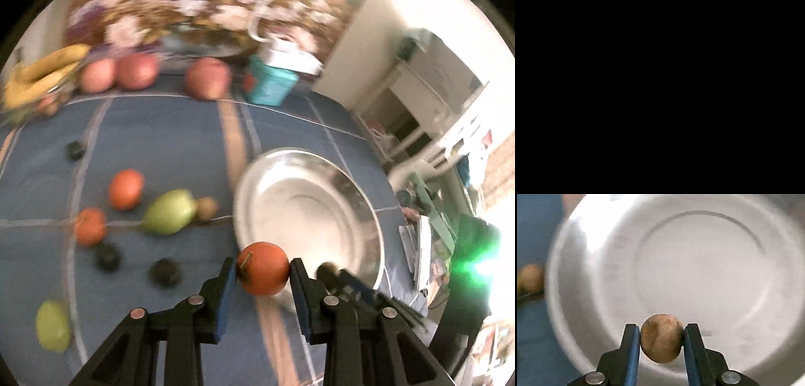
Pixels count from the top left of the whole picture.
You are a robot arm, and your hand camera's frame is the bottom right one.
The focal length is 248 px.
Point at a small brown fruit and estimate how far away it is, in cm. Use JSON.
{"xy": [662, 343], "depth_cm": 11.6}
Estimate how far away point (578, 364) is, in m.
0.142
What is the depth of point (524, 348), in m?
0.181
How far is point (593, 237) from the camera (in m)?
0.213
